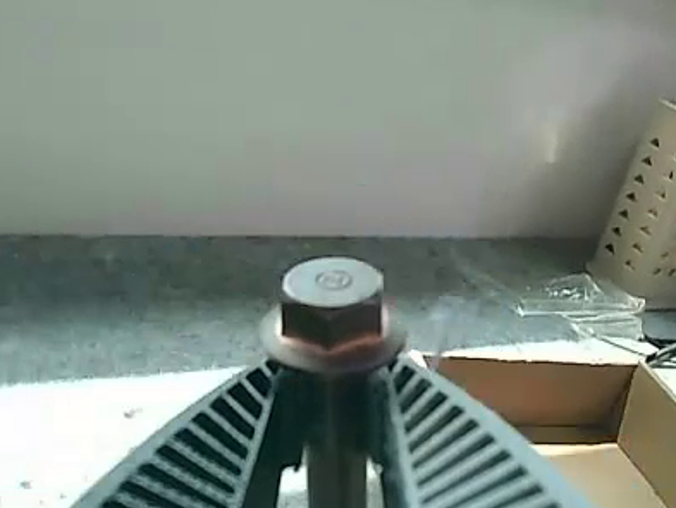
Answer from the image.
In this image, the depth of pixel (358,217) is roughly 23.7 in.
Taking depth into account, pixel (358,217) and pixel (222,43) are 7.1 in apart.
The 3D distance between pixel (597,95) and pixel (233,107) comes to 12.3 in.
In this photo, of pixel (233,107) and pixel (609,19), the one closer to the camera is pixel (233,107).
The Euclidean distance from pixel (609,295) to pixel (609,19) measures 8.5 in.
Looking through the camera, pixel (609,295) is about 24.0 in away.
